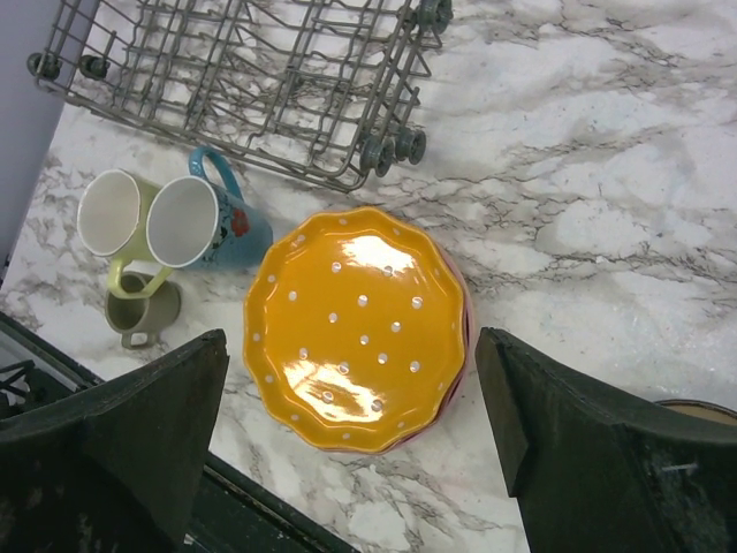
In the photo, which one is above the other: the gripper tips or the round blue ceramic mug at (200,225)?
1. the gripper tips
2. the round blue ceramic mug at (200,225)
2.
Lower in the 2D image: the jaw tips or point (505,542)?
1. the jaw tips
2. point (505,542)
2.
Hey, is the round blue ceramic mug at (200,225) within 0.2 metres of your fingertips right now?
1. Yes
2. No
2.
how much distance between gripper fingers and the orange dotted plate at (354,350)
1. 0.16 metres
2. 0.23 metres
2.
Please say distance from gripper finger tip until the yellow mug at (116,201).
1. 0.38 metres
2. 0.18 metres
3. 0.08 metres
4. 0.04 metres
1.
